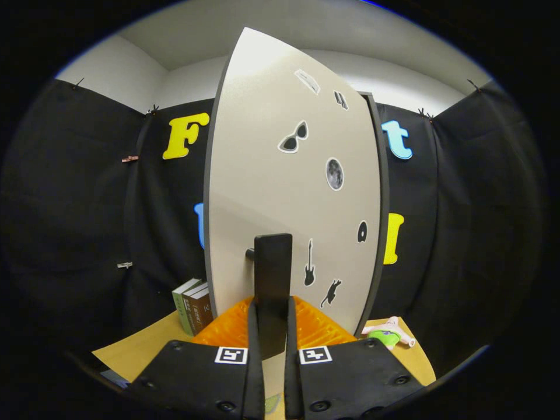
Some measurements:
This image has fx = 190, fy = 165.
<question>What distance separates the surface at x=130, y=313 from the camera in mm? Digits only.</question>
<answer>691</answer>
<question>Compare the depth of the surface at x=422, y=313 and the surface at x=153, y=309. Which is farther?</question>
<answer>surface at x=153, y=309</answer>
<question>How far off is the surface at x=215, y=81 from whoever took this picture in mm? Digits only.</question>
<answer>875</answer>
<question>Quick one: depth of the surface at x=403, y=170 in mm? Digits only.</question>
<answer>807</answer>
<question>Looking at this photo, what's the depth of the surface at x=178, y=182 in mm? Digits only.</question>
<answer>863</answer>
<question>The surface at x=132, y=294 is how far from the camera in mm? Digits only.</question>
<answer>757</answer>
